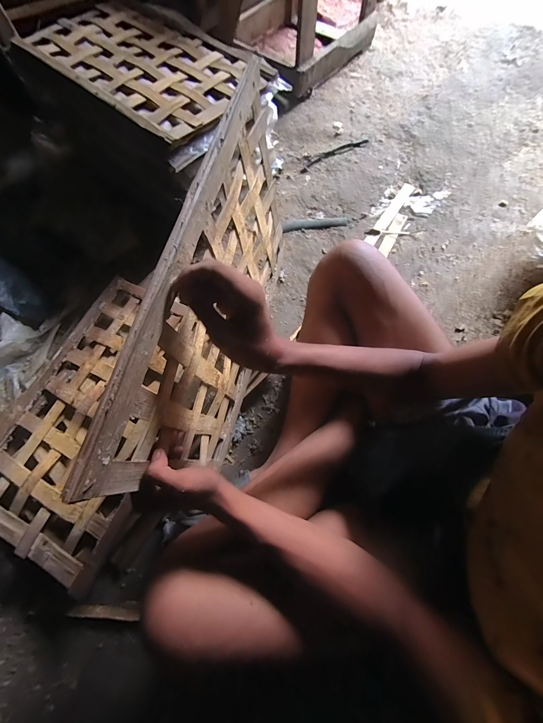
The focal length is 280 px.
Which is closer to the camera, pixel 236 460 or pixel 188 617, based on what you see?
pixel 188 617

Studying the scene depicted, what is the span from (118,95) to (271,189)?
41.0 cm

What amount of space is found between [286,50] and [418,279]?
1.131 m

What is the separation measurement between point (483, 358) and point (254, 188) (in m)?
0.397

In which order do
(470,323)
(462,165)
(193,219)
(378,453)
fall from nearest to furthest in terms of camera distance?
(193,219) < (378,453) < (470,323) < (462,165)

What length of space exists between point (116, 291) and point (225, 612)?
64.2 cm

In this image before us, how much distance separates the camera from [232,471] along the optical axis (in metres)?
0.572

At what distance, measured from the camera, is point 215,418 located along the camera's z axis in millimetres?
456

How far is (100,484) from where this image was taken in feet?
0.738

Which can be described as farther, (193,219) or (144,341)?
(193,219)

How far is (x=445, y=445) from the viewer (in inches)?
14.55

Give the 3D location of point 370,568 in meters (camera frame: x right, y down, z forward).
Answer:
(0.115, 0.240, 0.320)

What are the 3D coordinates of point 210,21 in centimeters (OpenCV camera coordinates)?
(-24.1, -135.3, 109.8)

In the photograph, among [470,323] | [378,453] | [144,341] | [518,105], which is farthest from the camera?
[518,105]

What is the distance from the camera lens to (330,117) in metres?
0.953

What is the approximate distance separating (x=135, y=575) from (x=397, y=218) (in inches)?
40.16

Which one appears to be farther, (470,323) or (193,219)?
(470,323)

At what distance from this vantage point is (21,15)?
987 mm

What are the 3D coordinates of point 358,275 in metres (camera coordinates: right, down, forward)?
(0.144, -0.143, 0.459)

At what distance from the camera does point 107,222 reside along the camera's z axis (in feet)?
2.415

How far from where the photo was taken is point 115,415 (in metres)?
0.224

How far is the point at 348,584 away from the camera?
30.3 cm

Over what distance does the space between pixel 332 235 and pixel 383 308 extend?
410 mm
